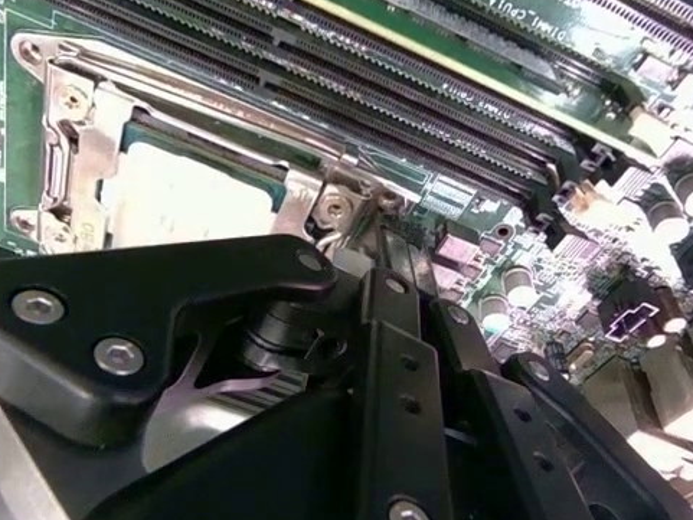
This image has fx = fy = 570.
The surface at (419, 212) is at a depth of 153 mm.
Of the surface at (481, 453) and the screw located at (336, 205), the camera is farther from the screw located at (336, 205).
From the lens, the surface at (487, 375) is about 101 mm away.
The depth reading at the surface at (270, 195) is 146 mm.
